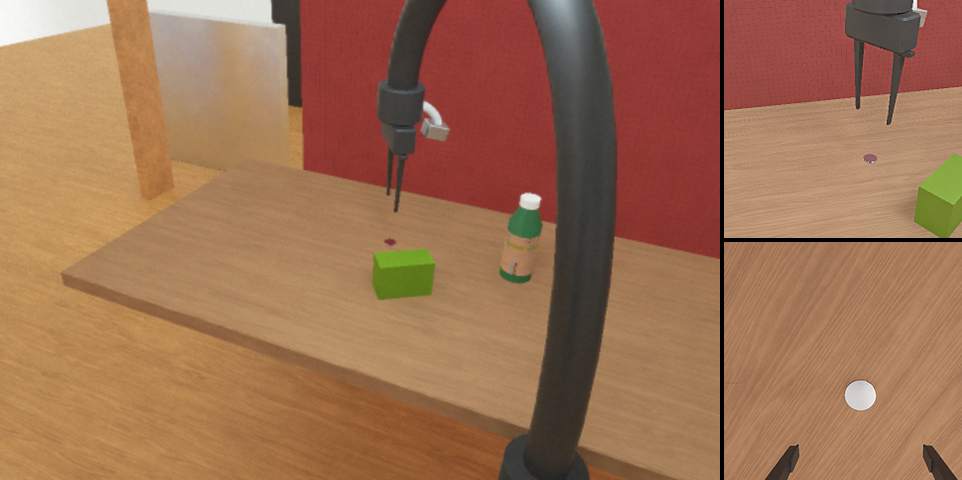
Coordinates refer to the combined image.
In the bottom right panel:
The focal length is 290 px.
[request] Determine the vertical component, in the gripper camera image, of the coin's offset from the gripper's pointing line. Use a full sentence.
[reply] In the tool frame, the up-or-down offset from the tool line to the coin is 0.3 cm up.
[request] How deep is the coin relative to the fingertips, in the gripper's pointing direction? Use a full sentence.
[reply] In the pointing direction, the distance still to close between the jaws and the coin is 8.1 cm.
